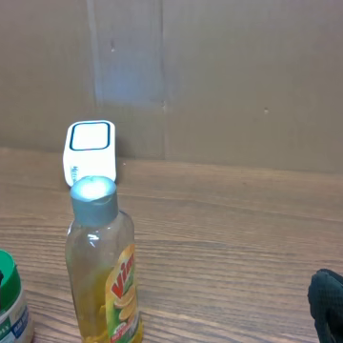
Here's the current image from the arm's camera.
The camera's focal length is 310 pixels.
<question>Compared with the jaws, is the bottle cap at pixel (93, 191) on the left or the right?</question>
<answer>The bottle cap at pixel (93, 191)? left.</answer>
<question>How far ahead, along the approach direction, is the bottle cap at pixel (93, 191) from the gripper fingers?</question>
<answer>4 in more.</answer>
